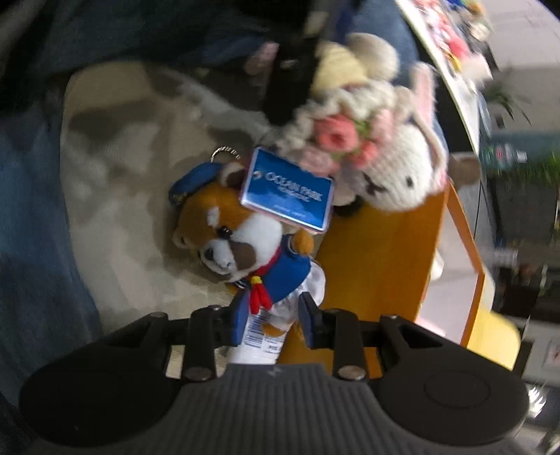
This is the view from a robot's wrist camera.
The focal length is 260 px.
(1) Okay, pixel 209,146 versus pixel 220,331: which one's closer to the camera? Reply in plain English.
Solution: Pixel 220,331 is closest.
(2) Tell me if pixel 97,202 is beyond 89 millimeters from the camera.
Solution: yes
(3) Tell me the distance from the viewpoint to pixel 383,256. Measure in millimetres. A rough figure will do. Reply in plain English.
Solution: Around 194 millimeters.
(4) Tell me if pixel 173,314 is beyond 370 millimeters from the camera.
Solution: no
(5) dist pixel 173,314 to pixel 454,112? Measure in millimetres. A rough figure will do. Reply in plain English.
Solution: It's about 898 millimeters.
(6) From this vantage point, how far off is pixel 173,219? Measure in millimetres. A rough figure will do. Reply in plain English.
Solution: 180 millimeters or so.
